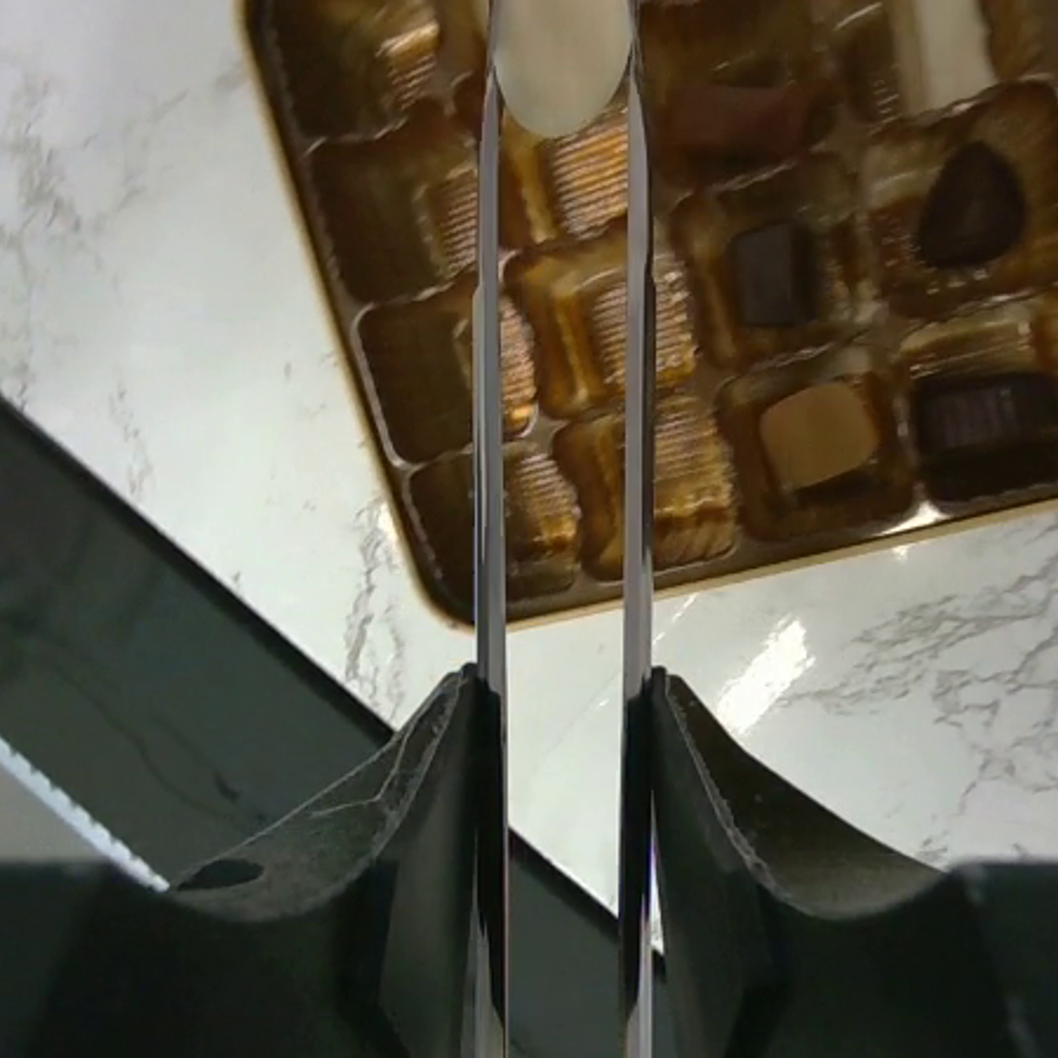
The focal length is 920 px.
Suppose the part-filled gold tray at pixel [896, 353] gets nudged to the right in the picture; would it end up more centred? No
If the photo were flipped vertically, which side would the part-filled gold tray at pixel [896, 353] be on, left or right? Right
